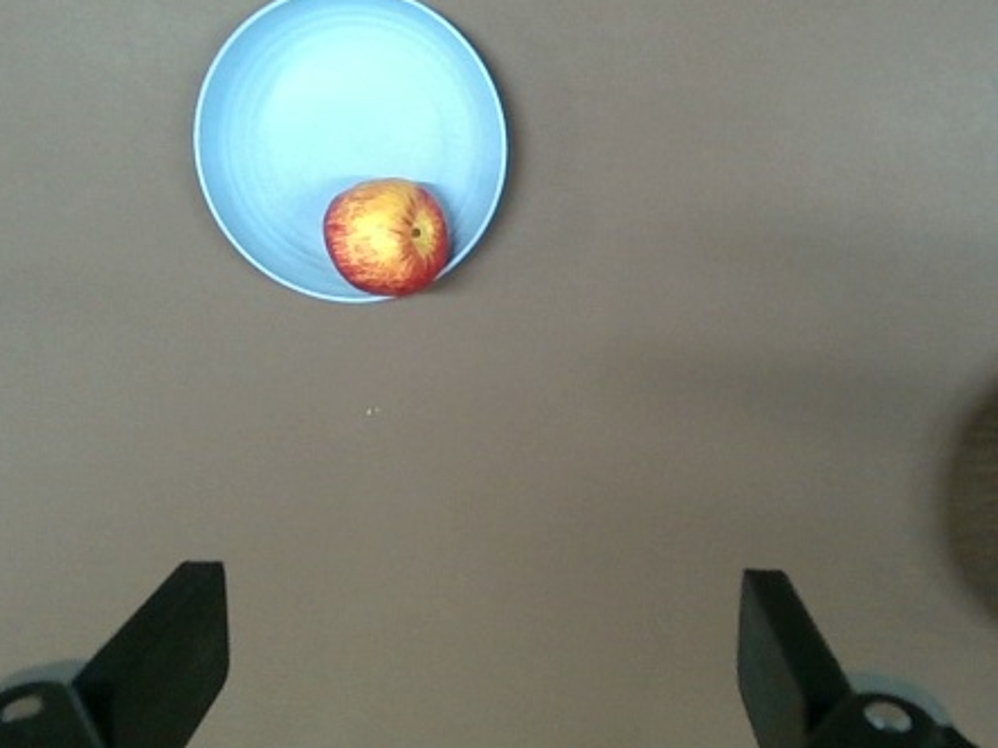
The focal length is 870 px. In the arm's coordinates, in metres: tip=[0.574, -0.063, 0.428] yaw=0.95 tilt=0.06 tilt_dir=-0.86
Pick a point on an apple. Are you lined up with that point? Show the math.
Apple: pixel (385, 230)
Spot straight below the gripper: (533, 291)
Offset right in the picture ≈ -0.087 m
Offset up in the picture ≈ 0.047 m
Picture right, in the arm's axes = (cos(yaw), sin(yaw)) = (cos(0.95), sin(0.95)) = (0.582, 0.813)
Picture up, in the arm's axes = (-sin(yaw), cos(yaw)) = (-0.813, 0.582)
Move = offset right · picture right + offset up · picture up = -0.087 · (0.582, 0.813) + 0.047 · (-0.813, 0.582) = (-0.089, -0.043) m
New position = tip + move = (0.574, -0.063) + (-0.089, -0.043) = (0.485, -0.106) m
Distance to move = √((-0.089)² + (-0.043)²) = 0.099 m
Lined up (within 0.02 m)? 0.099 ≥ 0.02, so no
